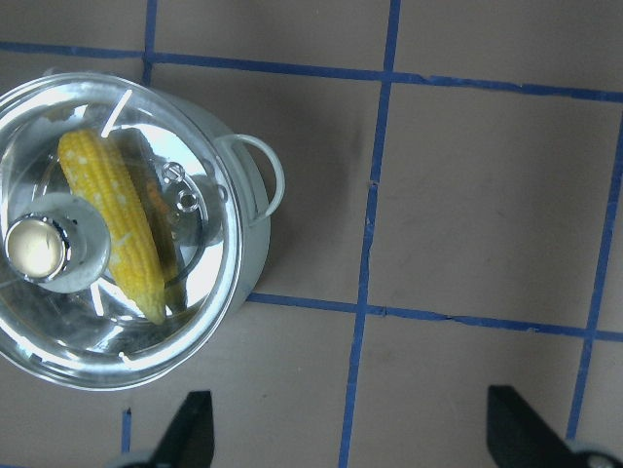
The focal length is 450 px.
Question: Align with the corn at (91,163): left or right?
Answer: left

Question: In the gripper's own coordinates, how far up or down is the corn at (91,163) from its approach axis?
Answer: up 9.2 cm

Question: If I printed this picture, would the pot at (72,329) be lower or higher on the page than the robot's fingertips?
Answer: higher

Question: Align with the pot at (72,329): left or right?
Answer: left

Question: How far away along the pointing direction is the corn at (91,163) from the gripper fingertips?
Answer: 22.9 cm

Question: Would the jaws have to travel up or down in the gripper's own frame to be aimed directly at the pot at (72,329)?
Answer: down

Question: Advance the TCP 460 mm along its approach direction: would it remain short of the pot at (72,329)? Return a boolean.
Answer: false

